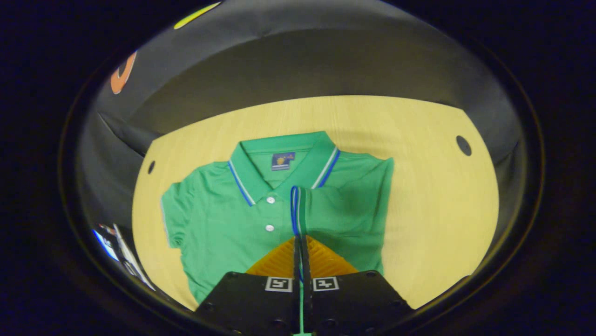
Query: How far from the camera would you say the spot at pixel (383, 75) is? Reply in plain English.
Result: The camera is separated from the spot at pixel (383, 75) by 19.4 cm.
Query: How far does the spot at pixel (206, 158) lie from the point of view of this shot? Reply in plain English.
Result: From the lens, the spot at pixel (206, 158) is about 26.5 cm away.
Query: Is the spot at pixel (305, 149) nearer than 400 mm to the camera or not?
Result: Yes.
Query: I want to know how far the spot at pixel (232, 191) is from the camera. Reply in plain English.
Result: The camera is separated from the spot at pixel (232, 191) by 21.3 cm.
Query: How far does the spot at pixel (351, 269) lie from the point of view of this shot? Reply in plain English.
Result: The distance from the camera to the spot at pixel (351, 269) is 7.9 cm.
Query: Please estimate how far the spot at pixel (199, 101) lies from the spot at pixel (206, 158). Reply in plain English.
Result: The 3D distance between the spot at pixel (199, 101) and the spot at pixel (206, 158) comes to 16.1 cm.
